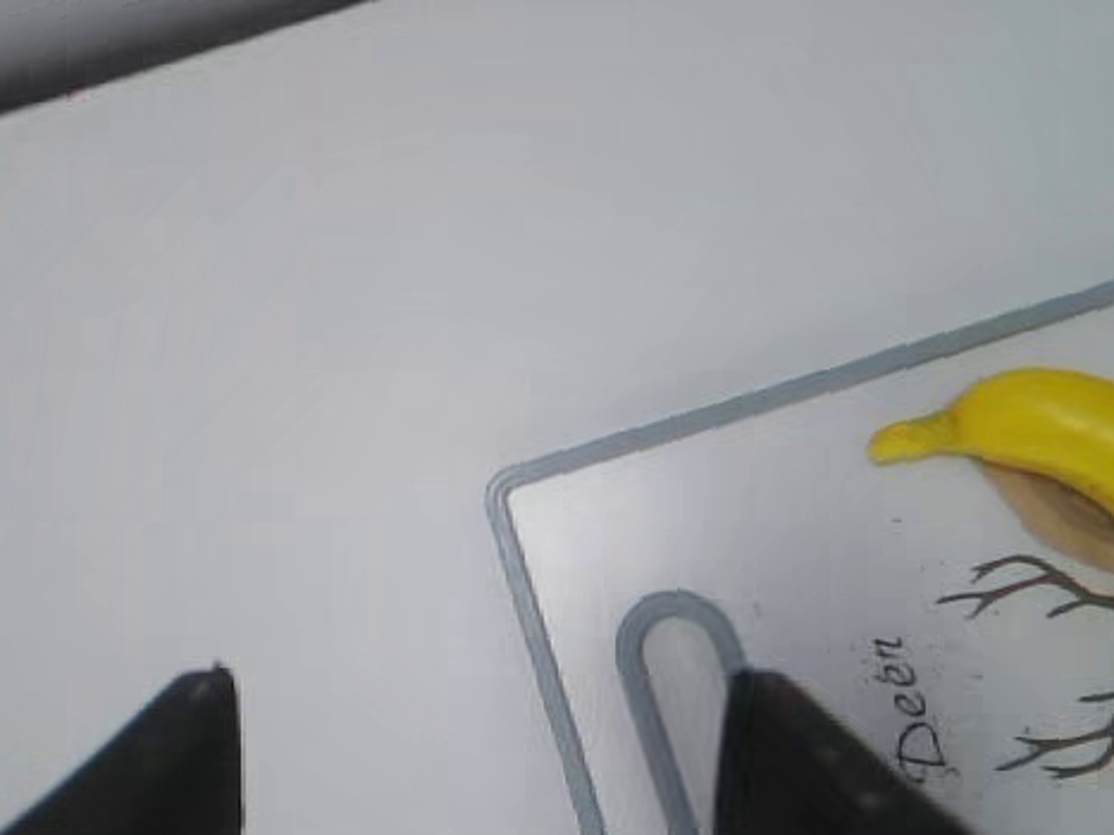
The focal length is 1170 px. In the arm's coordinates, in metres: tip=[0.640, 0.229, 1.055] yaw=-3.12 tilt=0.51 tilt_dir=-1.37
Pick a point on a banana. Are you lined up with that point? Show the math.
Banana: at (1081, 430)
Where the gripper would land: (544, 662)
Offset right in the picture ≈ 0.160 m
Offset up in the picture ≈ 0.073 m
Picture right, in the arm's axes = (cos(yaw), sin(yaw)) = (cos(-3.12), sin(-3.12)) = (-1.000, -0.022)
Picture up, in the arm's axes = (-sin(yaw), cos(yaw)) = (0.022, -1.000)
Move = offset right × picture right + offset up × picture up = 0.160 × (-1.000, -0.022) + 0.073 × (0.022, -1.000) = (-0.158, -0.077) m
Target = tip + move = (0.640, 0.229) + (-0.158, -0.077) = (0.482, 0.152) m
Distance to move = √((-0.158)² + (-0.077)²) = 0.176 m
Lined up (within 0.02 m)? 0.176 ≥ 0.02, so no
